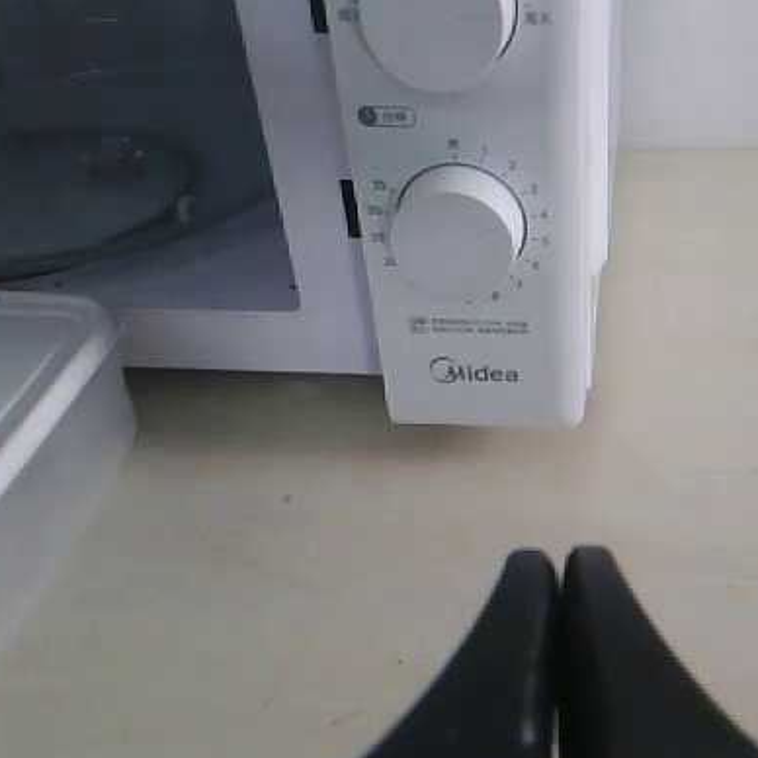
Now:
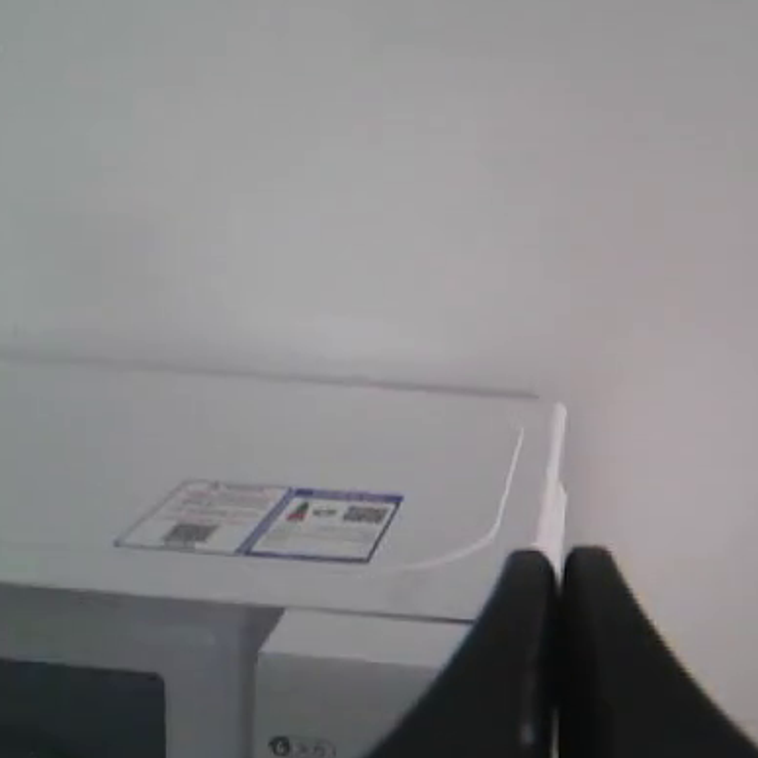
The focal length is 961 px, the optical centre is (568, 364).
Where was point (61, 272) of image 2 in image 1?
out of view
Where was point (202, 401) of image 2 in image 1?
out of view
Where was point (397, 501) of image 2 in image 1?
out of view
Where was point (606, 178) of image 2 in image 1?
out of view
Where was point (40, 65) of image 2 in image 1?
out of view
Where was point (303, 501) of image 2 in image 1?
out of view
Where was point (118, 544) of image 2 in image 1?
out of view
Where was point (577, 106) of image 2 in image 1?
out of view
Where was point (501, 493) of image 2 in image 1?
out of view
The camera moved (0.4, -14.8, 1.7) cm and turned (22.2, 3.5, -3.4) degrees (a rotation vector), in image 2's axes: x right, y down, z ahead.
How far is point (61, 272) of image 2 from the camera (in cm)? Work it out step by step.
Same point in image 1: out of view, so can't triangulate
Depth by eye ≈ 58.6 cm
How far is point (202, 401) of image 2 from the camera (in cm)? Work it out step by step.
Same point in image 1: out of view, so can't triangulate
Depth by eye ≈ 52.4 cm
